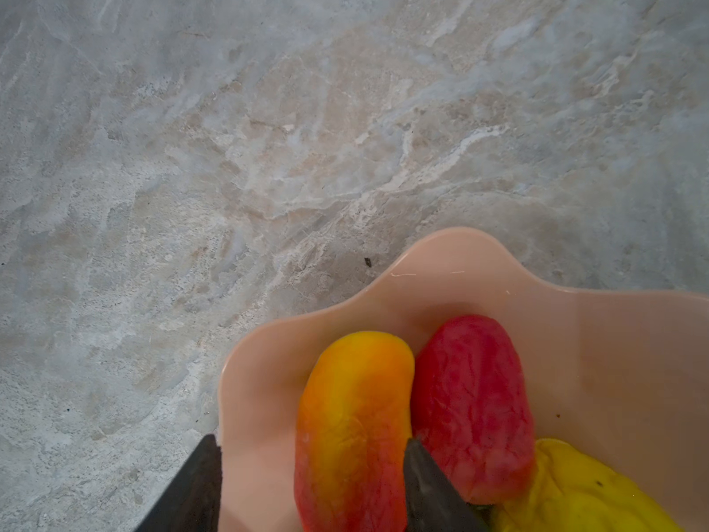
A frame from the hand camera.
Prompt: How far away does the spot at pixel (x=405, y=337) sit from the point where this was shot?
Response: Around 0.145 meters

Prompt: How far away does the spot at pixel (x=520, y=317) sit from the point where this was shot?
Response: Around 0.142 meters

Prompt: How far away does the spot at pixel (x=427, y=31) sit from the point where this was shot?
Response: Around 0.230 meters

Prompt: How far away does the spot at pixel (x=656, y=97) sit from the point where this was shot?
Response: Around 0.212 meters

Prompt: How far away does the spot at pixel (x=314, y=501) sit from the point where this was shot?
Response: Around 0.103 meters

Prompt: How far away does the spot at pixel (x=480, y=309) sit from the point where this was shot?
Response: Around 0.140 meters

